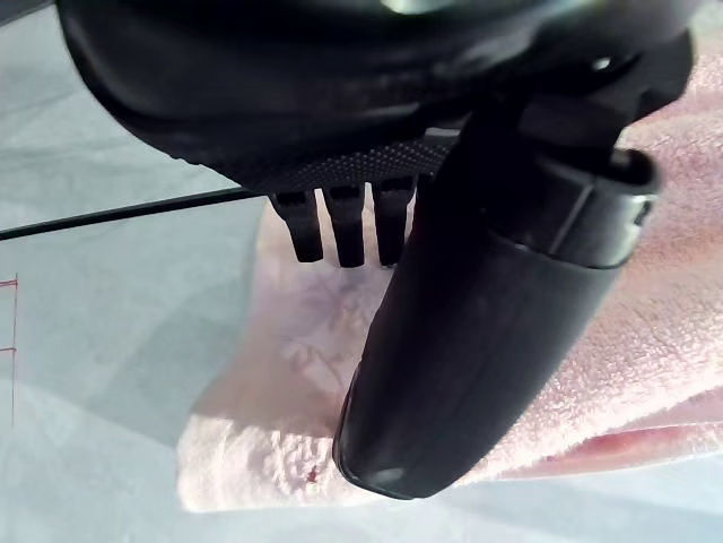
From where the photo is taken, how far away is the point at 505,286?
0.158ft

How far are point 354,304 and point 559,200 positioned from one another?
0.121 meters

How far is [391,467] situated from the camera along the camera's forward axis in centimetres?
7.2

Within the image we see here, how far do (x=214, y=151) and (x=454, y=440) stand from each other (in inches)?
2.76

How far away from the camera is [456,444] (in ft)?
0.215

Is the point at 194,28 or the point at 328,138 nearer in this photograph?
the point at 194,28

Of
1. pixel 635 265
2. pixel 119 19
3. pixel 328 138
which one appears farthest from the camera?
pixel 635 265

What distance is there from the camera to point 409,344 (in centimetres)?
5.8

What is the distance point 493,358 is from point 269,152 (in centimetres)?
5.6

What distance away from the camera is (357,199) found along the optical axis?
122 mm

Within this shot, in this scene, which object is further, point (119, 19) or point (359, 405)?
point (359, 405)

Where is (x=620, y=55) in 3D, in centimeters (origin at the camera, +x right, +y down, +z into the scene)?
(3.1, -2.9, 4.3)

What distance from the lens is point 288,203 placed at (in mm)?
124

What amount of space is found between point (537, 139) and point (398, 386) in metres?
0.044

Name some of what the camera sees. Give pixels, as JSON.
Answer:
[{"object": "towel", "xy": [272, 372]}]

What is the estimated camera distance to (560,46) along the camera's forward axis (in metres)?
0.041

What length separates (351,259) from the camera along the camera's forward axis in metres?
0.150

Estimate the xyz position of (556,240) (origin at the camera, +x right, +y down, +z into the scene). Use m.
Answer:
(0.023, -0.006, 0.044)
